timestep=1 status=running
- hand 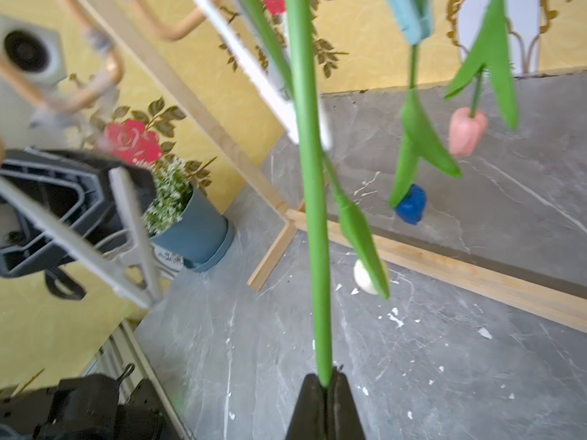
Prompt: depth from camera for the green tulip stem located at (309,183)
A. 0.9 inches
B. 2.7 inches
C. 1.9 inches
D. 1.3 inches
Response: B. 2.7 inches

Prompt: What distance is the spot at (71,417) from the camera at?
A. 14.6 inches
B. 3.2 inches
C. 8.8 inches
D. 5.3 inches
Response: A. 14.6 inches

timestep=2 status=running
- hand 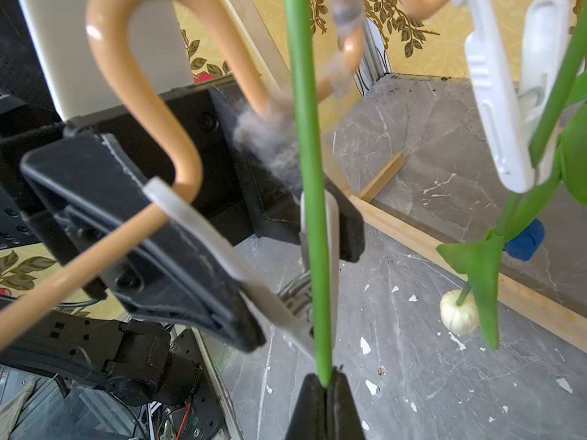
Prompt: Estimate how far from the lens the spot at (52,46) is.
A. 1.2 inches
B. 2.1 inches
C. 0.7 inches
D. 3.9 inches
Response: D. 3.9 inches

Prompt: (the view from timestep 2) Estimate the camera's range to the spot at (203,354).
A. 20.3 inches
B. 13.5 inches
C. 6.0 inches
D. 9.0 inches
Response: A. 20.3 inches

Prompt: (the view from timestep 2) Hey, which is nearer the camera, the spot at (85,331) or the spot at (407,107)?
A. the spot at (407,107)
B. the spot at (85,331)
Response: B. the spot at (85,331)

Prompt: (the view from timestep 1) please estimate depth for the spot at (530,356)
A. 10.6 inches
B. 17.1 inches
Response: A. 10.6 inches

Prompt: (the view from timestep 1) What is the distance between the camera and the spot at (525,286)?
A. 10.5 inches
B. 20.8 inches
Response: A. 10.5 inches

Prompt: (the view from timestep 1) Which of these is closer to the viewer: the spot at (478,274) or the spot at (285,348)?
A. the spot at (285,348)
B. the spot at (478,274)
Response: B. the spot at (478,274)

